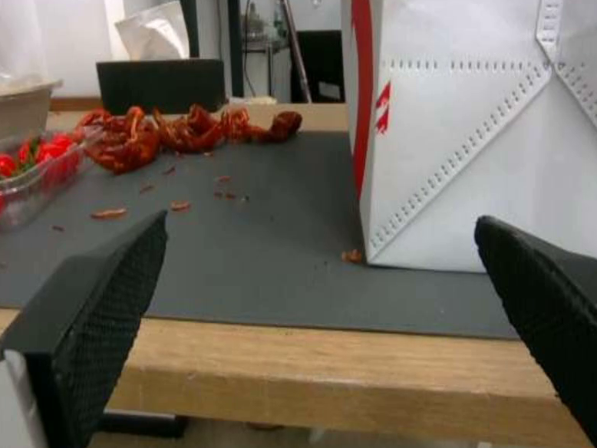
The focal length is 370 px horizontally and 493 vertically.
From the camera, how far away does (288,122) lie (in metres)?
0.531

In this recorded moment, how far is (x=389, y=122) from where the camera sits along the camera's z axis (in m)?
0.210

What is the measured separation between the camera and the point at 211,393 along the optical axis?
0.533 ft

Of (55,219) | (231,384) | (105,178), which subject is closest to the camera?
(231,384)

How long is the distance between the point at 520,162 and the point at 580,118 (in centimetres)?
3.2

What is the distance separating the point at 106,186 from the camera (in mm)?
383

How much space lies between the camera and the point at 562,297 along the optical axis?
0.272 feet

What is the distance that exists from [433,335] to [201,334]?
11.2 cm

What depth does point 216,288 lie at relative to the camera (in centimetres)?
21.4

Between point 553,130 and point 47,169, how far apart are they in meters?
0.396

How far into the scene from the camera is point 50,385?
0.218ft

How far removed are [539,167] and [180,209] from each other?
0.261 meters

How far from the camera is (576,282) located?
0.267 feet

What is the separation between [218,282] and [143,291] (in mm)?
119

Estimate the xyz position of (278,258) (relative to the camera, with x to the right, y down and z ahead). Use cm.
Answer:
(-1.3, 1.7, 24.1)

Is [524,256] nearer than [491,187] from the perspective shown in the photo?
Yes

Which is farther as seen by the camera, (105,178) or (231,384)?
(105,178)

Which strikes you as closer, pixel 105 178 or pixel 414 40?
pixel 414 40

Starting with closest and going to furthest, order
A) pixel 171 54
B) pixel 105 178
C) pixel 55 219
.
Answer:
pixel 55 219 → pixel 105 178 → pixel 171 54

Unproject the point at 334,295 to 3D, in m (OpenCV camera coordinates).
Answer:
(0.020, 0.030, 0.206)

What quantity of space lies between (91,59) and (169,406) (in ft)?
2.578

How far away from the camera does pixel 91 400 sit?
7.7cm

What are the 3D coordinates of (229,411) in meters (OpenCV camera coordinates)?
(-0.030, 0.061, 0.162)
